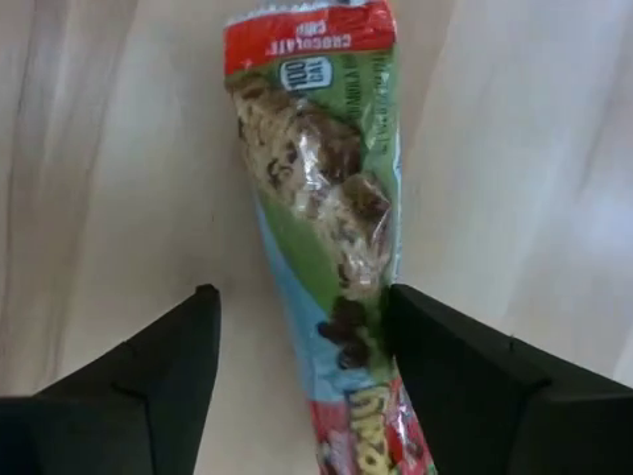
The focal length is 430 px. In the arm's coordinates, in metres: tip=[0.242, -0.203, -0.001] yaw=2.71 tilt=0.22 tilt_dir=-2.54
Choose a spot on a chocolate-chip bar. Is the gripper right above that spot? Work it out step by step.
Chocolate-chip bar: at (318, 198)
Going straight down, the gripper lands at: (314, 308)
Error right in the image ≈ -0.002 m
Error up in the image ≈ 0.029 m
Image right, in the arm's axes = (cos(yaw), sin(yaw)) = (cos(2.71), sin(2.71)) = (-0.908, 0.418)
Image up, in the arm's axes = (-sin(yaw), cos(yaw)) = (-0.418, -0.908)
Move = error right × image right + error up × image up = -0.002 × (-0.908, 0.418) + 0.029 × (-0.418, -0.908) = (-0.010, -0.027) m
Goal = tip + move = (0.242, -0.203) + (-0.010, -0.027) = (0.232, -0.230) m
Length of the move = √((-0.010)² + (-0.027)²) = 0.029 m
Lined up (within 0.02 m)? 0.029 ≥ 0.02, so no
